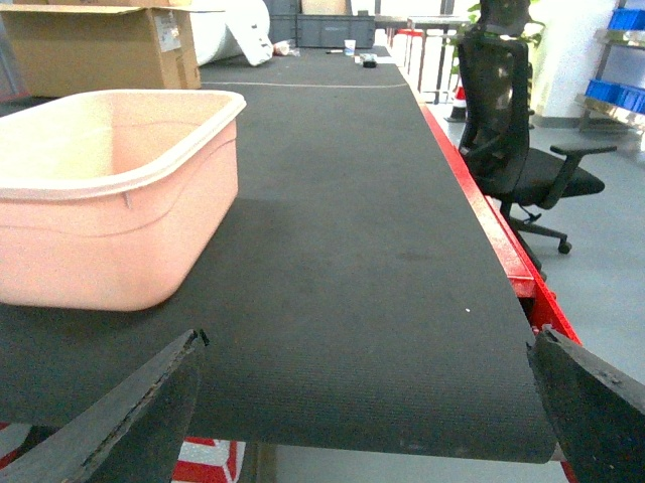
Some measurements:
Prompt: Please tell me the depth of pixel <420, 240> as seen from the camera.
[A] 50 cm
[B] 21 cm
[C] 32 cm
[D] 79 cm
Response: A

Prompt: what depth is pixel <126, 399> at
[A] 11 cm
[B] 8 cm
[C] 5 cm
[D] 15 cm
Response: B

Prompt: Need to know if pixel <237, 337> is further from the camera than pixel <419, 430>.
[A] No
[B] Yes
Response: B

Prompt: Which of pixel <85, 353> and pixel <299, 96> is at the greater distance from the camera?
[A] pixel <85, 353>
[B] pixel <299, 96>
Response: B

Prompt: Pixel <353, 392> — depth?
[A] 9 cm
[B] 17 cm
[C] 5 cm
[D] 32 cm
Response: D

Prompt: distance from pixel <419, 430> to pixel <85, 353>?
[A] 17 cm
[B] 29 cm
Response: B

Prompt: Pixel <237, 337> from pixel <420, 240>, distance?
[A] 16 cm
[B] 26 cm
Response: B

